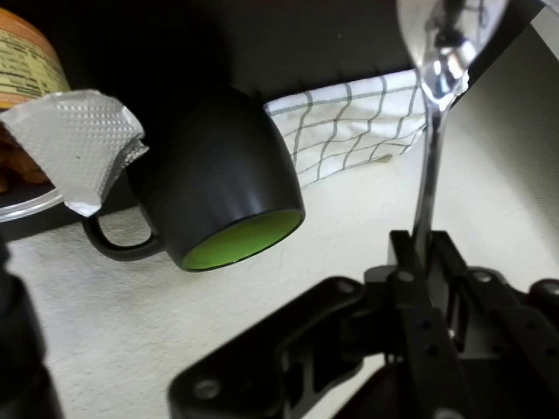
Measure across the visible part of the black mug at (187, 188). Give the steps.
Real span ≈ 13.4 cm
Edge pixels: (86, 234), (285, 145)
Span in the image = √((285 - 86)² + (234 - 145)²) = 218 px
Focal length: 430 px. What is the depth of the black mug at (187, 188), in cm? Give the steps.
Distance = focal length × real span / span in the image = 430 × 13.4 / 218 = 26.4 cm
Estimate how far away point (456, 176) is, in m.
0.581
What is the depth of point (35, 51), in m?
0.185
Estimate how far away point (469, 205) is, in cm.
57.1
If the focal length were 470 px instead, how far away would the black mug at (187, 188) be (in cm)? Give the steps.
Distance = focal length × real span / span in the image = 470 × 13.4 / 218 = 28.9 cm
